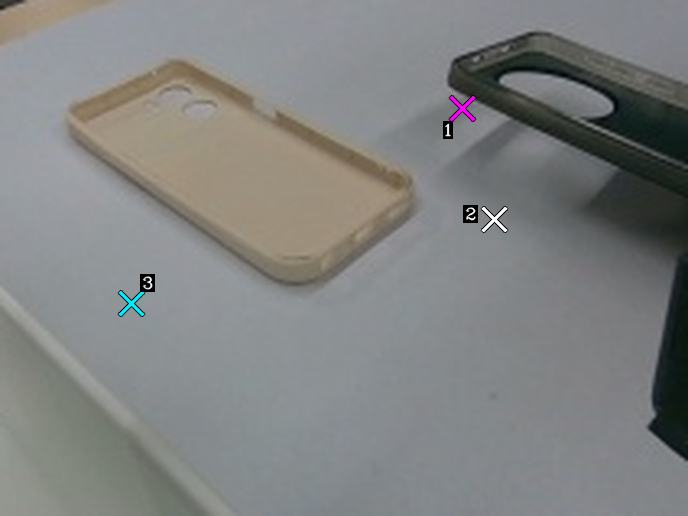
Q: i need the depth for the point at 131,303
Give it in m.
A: 0.257 m.
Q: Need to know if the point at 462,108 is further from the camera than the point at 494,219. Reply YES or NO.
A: YES.
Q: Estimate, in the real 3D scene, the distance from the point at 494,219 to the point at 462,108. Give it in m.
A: 0.089 m.
